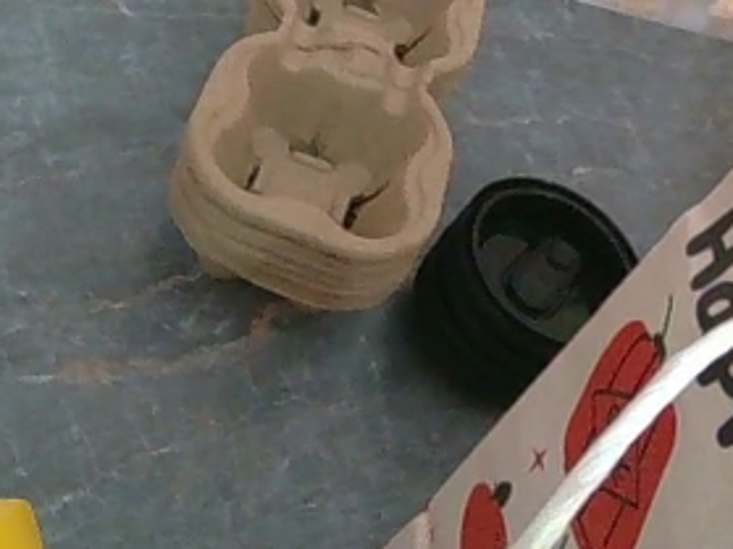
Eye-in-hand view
The distance from the camera to point 426,537 exceeds that to point 726,266 by 14.0 centimeters.
Of point 537,161 and point 350,382, the one sitting further away is point 537,161.
The range from the camera to point 366,537 is 42.0 centimeters.
The straight-line distance between point 350,382 and point 537,161 is 18.9 centimeters.
The z-distance from the camera to point 595,287 is 46.5 centimeters.
Point 702,545 appears at a camera distance of 20.1 centimeters.
